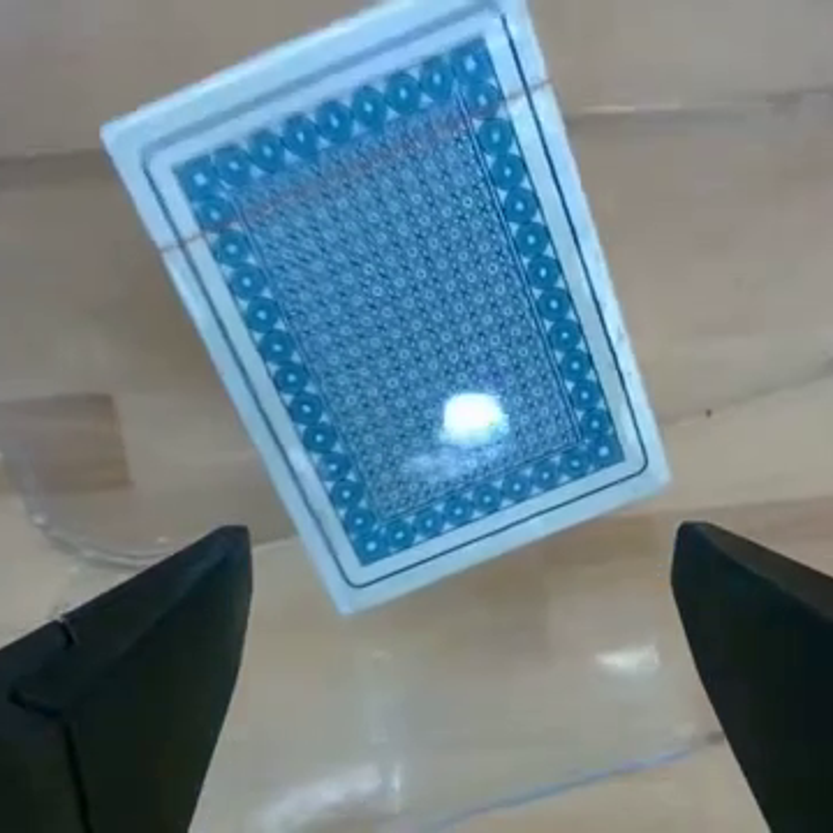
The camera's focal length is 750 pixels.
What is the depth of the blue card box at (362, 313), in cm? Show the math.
Actual size ≈ 6.4 cm
Edges: (220, 375), (590, 215)
Size in pixels = sqrt((590 - 220)^2 + (375 - 215)^2) = 403 px
Distance from the camera = focal length * actual size / size in pixels = 750 * 6.4 / 403 = 11.9 cm
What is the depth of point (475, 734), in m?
0.20
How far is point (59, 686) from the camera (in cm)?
6.1
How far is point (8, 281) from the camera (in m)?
0.16
